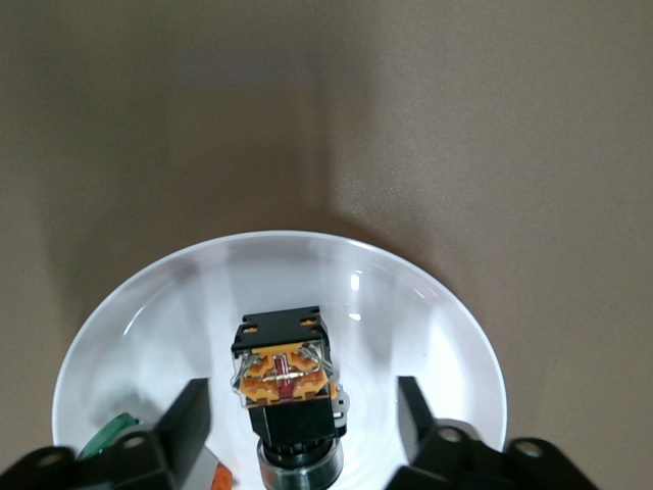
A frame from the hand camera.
(1) please estimate depth for the orange switch at <287, 383>
(Unit: cm)
Solution: 14.2
(2) Please tell me the depth of the surface at <274, 308> as seen from the camera. (Unit: cm)
Solution: 16.2
(3) Kindly provide the distance between the surface at <138, 194> and the orange switch at <287, 383>. (Unit: cm)
Solution: 9.0
(4) Give me the depth of the surface at <29, 152>. (Unit: cm)
Solution: 14.3
